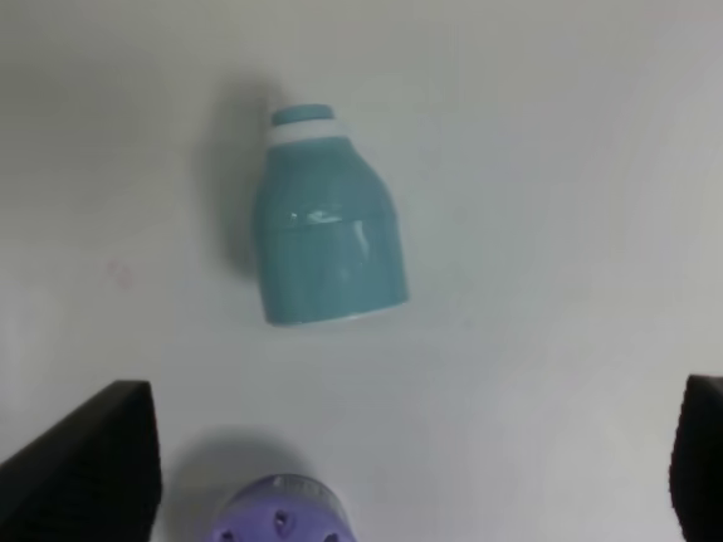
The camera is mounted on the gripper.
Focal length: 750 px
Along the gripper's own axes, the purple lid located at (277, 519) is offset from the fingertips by 5.5 centimetres to the left, 15.2 centimetres down and 15.1 centimetres forward.
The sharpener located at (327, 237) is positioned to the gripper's left.
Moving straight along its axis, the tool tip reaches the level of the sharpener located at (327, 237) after 16.3 centimetres.
